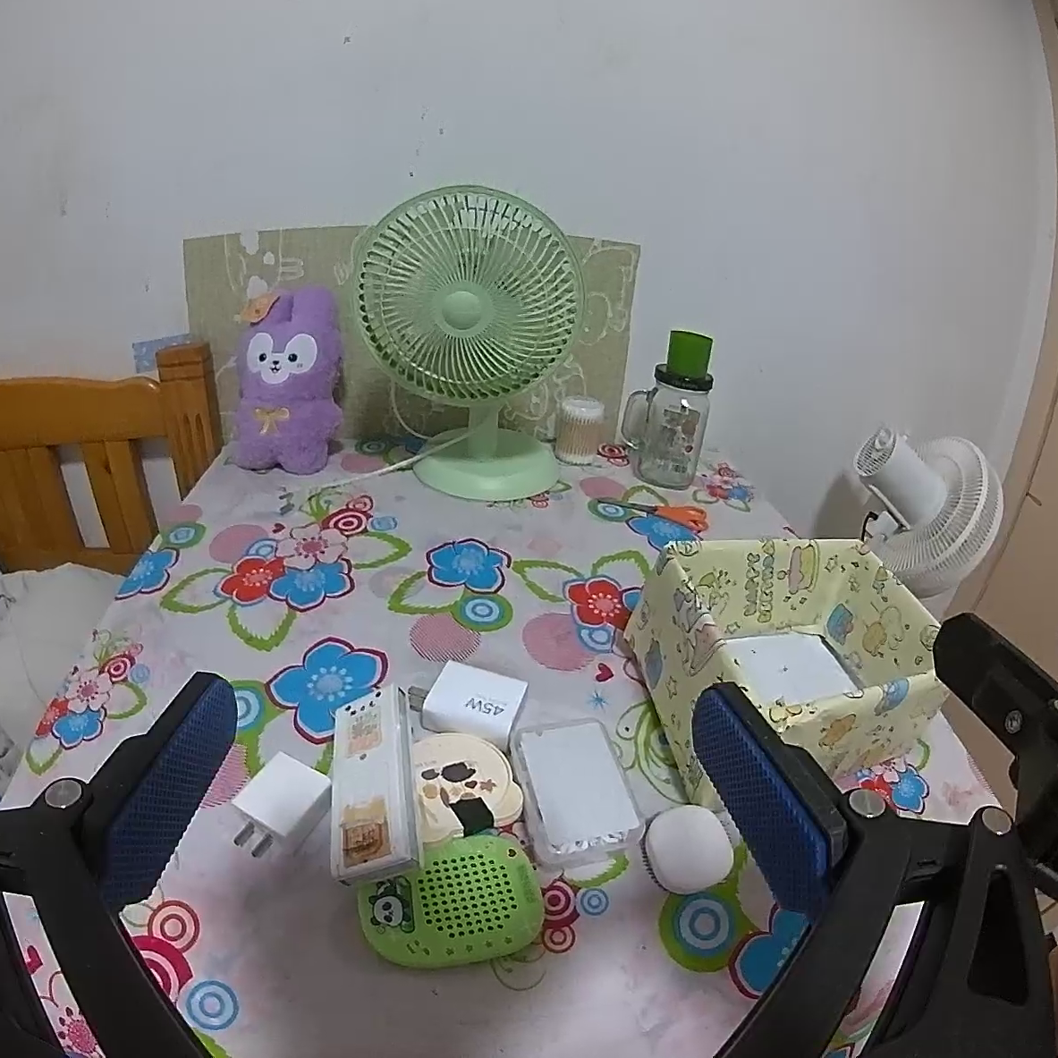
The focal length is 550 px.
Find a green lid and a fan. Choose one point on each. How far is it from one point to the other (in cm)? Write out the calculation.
Green lid: pixel (690, 349), depth ≈ 56.3 cm
Fan: pixel (467, 289), depth ≈ 44.5 cm
Gap in the image plane ≈ 25.4 cm
Depth gap = 56.3 - 44.5 = 11.8 cm
Straight-line distance = √(gap in the image plane² + depth gap²) = √(25.4² + 11.8²) = 28.0 cm
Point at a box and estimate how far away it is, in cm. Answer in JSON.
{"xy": [750, 575], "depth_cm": 35.8}
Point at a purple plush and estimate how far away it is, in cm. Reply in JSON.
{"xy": [288, 353], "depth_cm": 59.8}
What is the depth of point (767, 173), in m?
0.57
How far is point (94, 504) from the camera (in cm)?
73.8
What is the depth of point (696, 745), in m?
0.10
